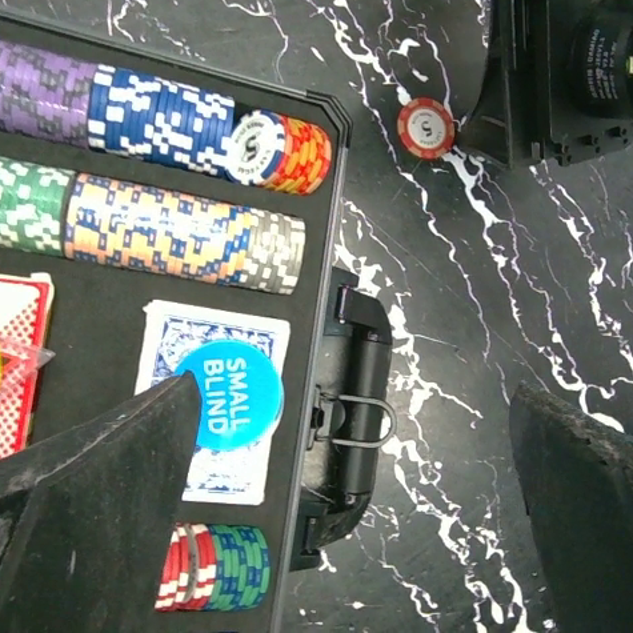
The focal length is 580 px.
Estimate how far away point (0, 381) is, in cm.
23.5
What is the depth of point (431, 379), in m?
0.371
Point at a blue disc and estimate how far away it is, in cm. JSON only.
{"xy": [229, 365], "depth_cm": 25.9}
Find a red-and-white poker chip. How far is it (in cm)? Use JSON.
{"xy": [425, 125], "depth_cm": 37.1}
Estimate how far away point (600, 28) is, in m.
0.251
